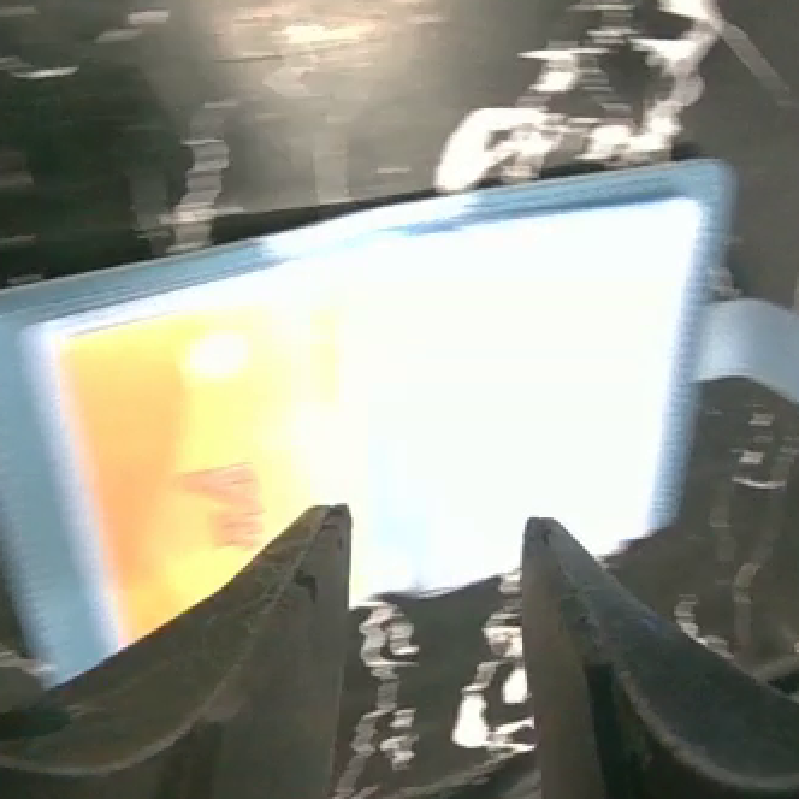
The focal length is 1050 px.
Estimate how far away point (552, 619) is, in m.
0.105
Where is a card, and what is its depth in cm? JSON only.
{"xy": [169, 451], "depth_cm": 19.9}
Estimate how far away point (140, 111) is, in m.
0.175
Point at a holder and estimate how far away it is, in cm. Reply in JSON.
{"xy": [528, 379], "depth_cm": 22.8}
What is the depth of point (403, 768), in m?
0.317
